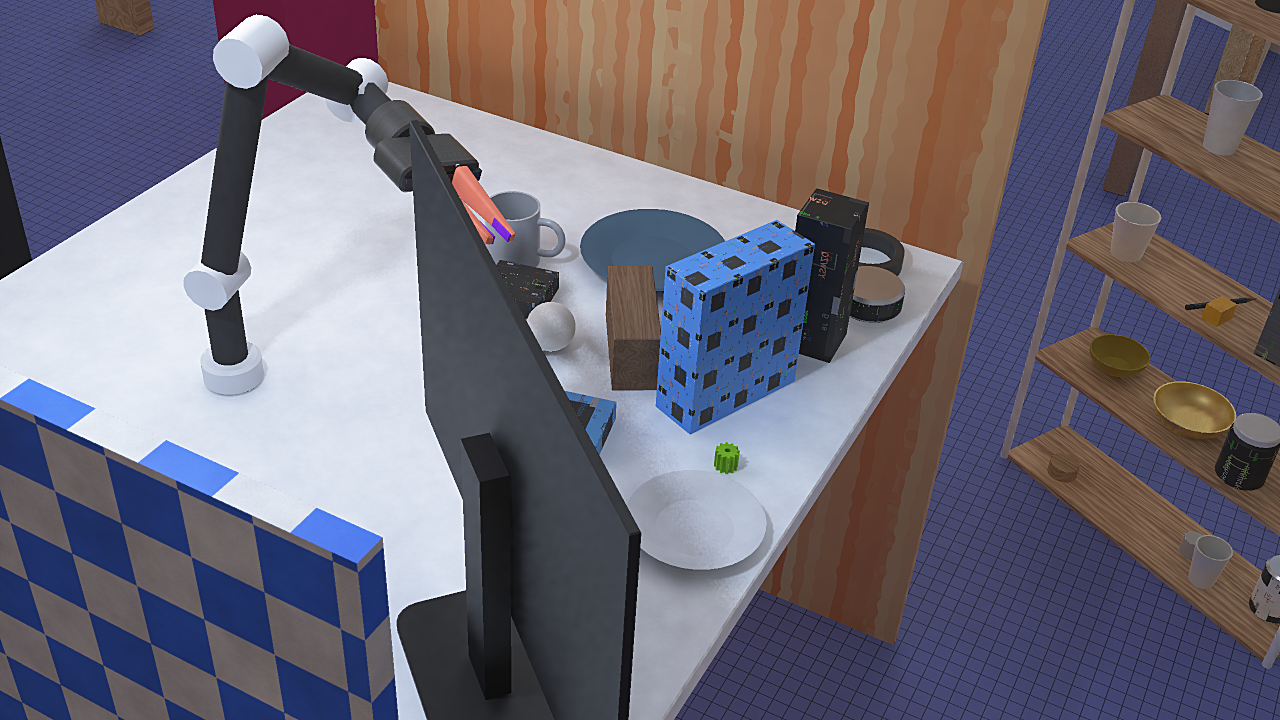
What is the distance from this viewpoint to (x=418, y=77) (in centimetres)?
235.5

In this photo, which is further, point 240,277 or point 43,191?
point 43,191

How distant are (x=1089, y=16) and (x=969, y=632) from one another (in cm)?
285.8

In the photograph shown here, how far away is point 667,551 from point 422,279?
0.377 meters

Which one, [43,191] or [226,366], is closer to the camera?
[226,366]

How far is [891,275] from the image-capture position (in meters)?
1.829

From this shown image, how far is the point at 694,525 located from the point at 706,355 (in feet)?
0.622

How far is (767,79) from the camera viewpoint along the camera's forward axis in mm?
2039

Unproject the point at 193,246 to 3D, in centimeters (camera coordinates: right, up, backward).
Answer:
(-58.5, 14.9, -186.6)

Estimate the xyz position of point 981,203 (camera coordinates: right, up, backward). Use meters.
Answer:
(0.475, 0.218, -1.980)

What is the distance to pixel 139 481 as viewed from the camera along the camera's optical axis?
0.719 meters

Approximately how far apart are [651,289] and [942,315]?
0.593 metres

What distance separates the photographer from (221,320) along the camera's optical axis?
1580 mm

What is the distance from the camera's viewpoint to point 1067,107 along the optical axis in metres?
4.204

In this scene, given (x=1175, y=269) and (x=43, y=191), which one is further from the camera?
(x=43, y=191)

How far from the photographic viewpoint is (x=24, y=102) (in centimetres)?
392.2

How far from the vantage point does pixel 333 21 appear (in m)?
3.413
